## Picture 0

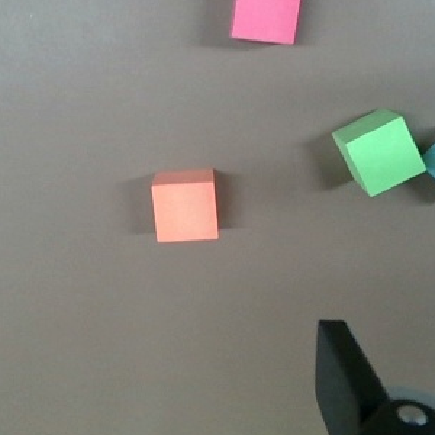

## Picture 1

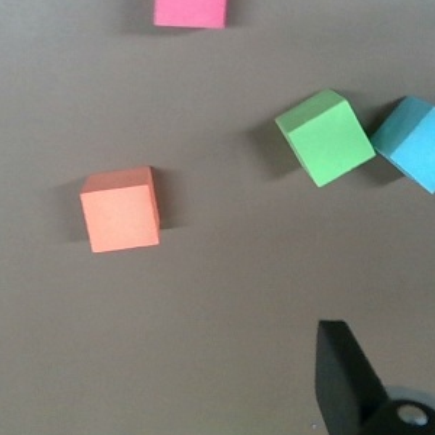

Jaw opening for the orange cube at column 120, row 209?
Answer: 6.7 cm.
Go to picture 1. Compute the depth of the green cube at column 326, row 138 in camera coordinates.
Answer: 50.8 cm.
